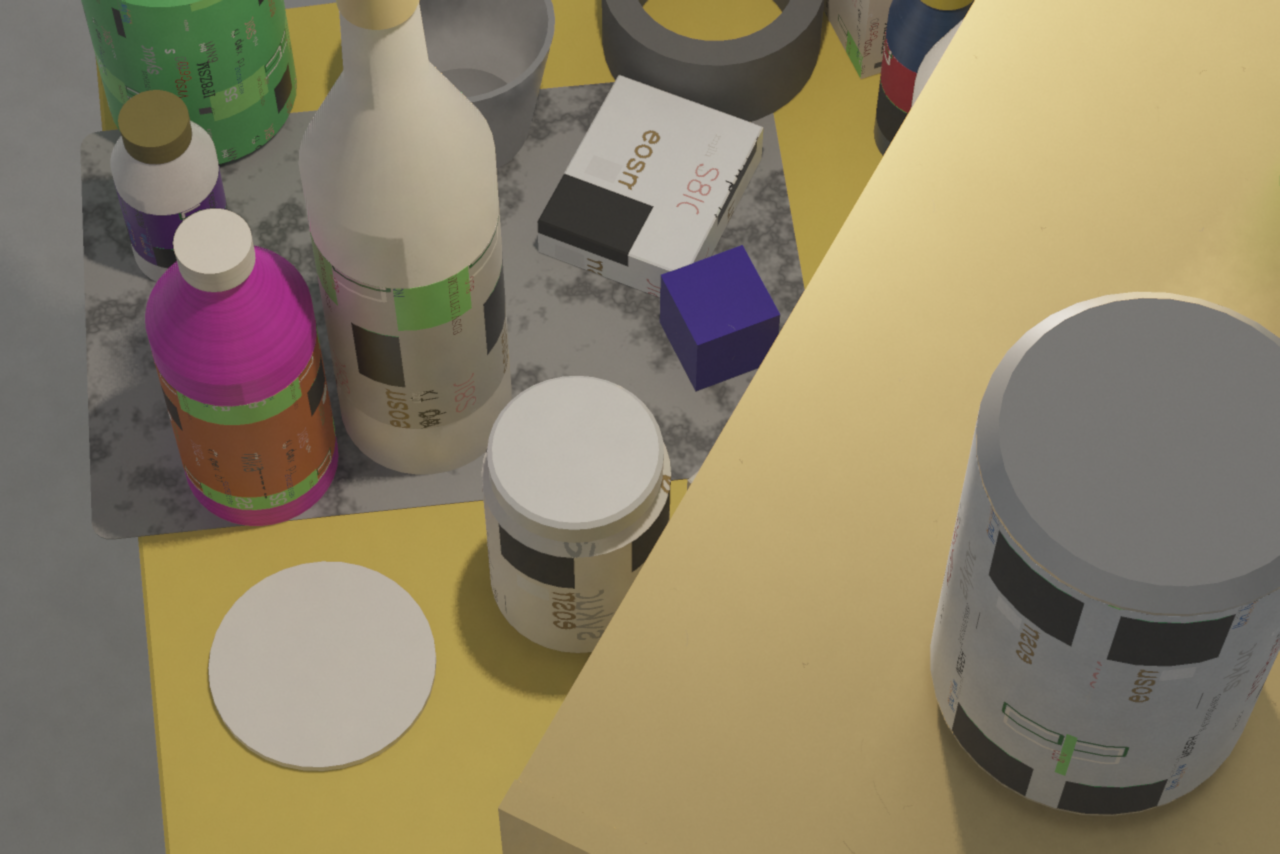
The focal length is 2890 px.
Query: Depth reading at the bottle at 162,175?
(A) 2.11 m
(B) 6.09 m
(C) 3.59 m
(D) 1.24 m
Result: (D)
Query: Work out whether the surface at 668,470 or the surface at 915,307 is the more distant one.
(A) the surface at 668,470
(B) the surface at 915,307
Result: (A)
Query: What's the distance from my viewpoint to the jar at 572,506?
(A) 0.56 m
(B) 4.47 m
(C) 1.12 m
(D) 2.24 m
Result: (C)
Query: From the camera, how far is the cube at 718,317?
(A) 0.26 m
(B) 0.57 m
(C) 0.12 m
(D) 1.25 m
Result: (D)
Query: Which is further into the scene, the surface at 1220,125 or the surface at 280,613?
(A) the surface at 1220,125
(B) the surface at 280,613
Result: (B)
